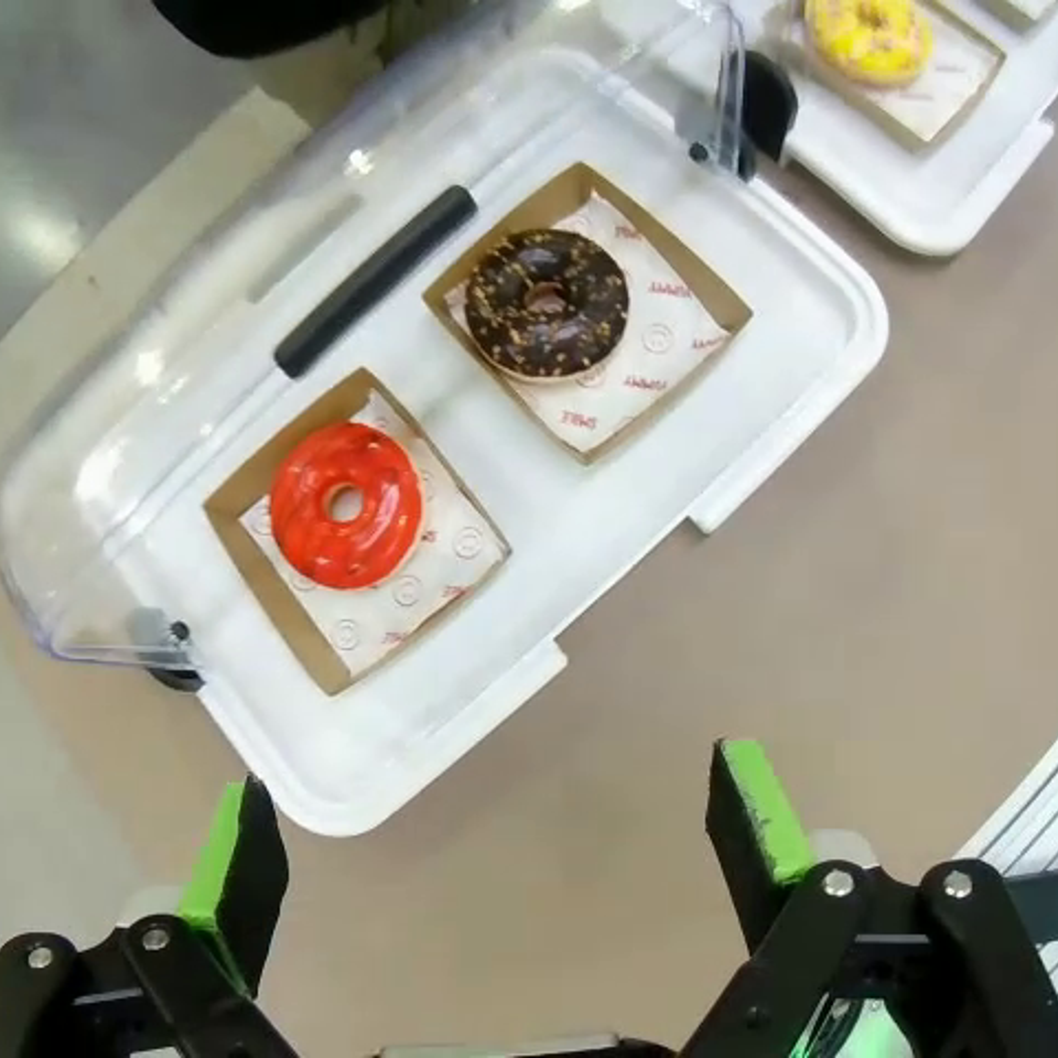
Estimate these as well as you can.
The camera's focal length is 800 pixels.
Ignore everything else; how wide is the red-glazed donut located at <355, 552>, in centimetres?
8.8 centimetres
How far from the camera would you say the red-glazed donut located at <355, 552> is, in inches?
17.1 inches
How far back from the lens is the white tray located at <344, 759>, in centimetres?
44.7 centimetres
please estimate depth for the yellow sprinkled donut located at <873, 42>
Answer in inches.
15.7 inches
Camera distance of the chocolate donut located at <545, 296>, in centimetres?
43.1 centimetres
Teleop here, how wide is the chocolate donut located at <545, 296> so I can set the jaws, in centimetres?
9.2 centimetres
